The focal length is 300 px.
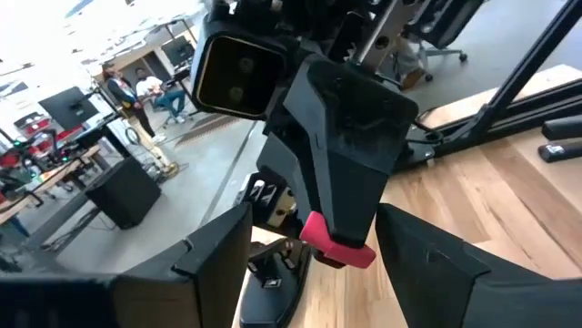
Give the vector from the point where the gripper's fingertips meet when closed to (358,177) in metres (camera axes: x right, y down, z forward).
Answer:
(0.015, -0.015, 0.004)

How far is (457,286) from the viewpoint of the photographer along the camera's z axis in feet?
0.209

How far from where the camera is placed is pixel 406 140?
558mm

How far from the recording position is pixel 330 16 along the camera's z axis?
0.520ft

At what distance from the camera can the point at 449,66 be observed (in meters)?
2.891

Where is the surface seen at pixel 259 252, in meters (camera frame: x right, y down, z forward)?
(-0.049, 0.129, 0.439)

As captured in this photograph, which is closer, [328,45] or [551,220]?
[328,45]

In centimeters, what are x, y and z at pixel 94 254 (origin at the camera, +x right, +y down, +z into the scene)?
(-208.6, 92.8, 305.8)

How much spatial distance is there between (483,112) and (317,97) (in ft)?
1.604

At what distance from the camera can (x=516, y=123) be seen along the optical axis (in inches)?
19.18

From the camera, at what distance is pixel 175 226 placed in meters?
2.730

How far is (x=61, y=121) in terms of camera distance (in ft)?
11.112

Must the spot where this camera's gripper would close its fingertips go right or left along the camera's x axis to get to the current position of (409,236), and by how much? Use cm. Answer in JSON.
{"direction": "right", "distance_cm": 2.3}

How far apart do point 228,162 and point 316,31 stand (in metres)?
3.317

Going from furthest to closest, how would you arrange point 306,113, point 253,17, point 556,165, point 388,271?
point 556,165 > point 253,17 > point 306,113 > point 388,271

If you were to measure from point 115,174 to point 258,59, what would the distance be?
345.1cm

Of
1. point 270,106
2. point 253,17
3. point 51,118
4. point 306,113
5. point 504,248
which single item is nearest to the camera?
point 306,113

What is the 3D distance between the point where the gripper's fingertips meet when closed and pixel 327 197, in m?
0.008

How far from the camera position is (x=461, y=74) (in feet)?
8.626

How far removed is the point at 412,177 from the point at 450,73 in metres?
2.713

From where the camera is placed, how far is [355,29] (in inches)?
6.23

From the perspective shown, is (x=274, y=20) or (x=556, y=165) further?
(x=556, y=165)

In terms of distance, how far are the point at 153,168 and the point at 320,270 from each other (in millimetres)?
4104

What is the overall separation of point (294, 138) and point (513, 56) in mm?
3091

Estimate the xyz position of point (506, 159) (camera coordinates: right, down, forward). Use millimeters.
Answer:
(338, -10, 459)

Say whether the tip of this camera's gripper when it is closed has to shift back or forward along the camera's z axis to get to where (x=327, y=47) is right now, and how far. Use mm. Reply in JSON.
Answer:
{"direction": "forward", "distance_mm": 57}

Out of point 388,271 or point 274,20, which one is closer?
point 388,271
